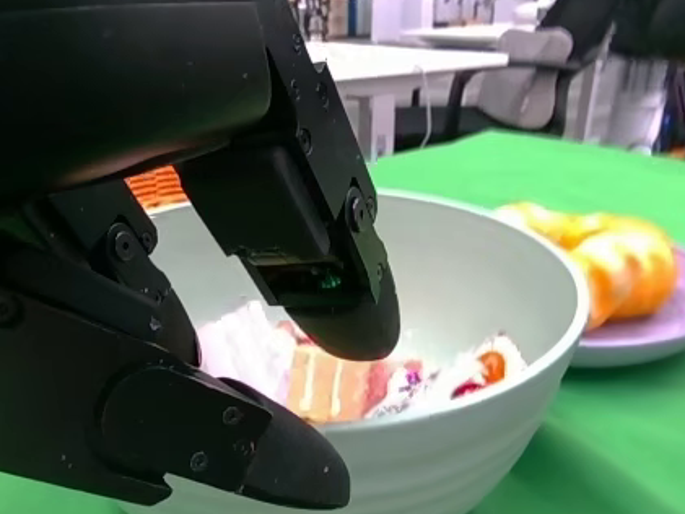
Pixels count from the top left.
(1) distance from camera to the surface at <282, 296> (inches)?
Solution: around 6 inches
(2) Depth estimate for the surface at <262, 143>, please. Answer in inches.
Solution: around 5 inches
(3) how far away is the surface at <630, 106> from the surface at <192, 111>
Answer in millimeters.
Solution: around 2858 millimeters
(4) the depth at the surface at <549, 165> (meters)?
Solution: around 0.74 meters
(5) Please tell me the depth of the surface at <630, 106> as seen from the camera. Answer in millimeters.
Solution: around 2638 millimeters
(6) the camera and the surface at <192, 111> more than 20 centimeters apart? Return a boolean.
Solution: false
